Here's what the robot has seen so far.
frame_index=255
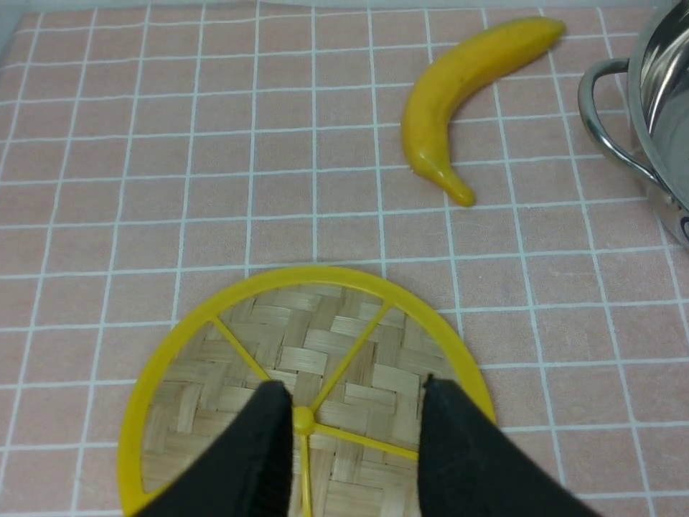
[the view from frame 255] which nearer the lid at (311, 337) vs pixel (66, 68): The lid at (311, 337).
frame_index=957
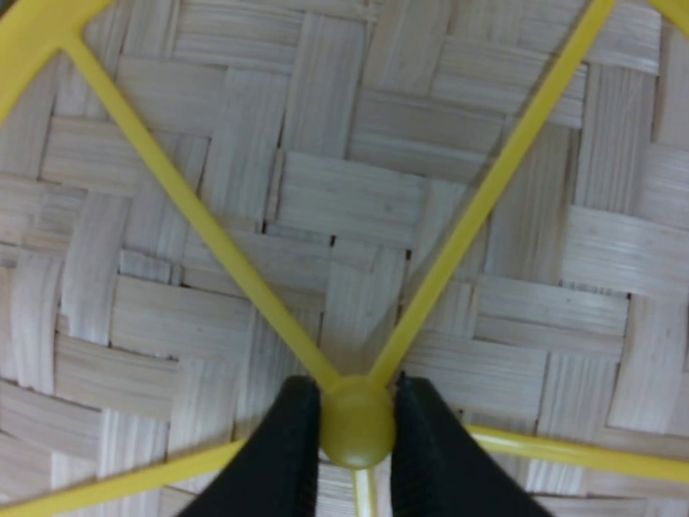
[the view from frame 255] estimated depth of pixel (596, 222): 44.7 cm.
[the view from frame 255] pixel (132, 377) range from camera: 40.8 cm.
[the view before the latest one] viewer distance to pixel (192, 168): 48.0 cm.
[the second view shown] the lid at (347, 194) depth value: 12.1 cm.
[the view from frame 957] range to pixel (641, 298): 11.9 cm.
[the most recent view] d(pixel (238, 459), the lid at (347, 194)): 5.4 cm.
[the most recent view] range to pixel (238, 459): 8.6 cm.
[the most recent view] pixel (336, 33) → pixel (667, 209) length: 6.9 cm.
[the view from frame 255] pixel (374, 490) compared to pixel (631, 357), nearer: Pixel (374, 490).
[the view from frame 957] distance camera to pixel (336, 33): 11.9 cm.
